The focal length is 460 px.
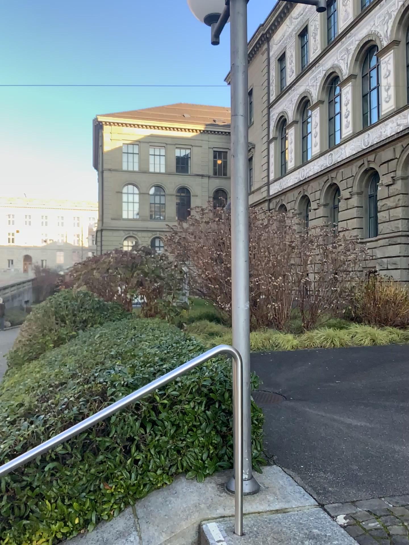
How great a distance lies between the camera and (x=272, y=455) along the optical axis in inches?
135

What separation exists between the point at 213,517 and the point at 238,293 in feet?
4.18

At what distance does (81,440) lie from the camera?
299 cm

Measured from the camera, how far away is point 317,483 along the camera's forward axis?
2926 millimetres

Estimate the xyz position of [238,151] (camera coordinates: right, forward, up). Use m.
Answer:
(0.21, 2.80, 0.71)

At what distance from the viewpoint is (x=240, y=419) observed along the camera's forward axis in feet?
7.84

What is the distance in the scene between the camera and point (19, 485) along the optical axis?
2.93 meters

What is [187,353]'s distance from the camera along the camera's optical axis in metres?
3.97

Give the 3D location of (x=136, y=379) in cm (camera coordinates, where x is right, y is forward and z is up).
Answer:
(-52, 356, -88)

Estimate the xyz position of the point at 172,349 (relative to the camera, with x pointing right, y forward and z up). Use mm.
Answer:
(-275, 4043, -732)

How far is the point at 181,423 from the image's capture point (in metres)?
3.17

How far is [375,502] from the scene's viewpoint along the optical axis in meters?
2.65

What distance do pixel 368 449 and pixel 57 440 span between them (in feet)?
7.91

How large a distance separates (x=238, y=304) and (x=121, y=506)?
152 cm

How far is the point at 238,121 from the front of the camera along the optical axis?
276 cm

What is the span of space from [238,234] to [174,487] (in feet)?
5.50

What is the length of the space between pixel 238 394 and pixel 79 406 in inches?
56.7
